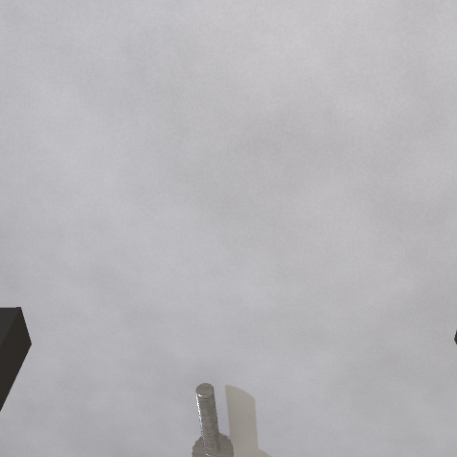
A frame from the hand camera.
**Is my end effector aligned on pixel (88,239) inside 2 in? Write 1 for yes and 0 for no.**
0

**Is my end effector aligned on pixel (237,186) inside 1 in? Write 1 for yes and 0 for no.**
1

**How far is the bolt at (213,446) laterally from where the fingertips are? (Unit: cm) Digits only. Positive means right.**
-1.4

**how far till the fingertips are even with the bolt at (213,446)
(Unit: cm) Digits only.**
6.9

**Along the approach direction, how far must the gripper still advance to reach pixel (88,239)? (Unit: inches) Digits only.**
3.6

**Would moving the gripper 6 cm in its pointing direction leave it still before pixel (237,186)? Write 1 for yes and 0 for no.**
1

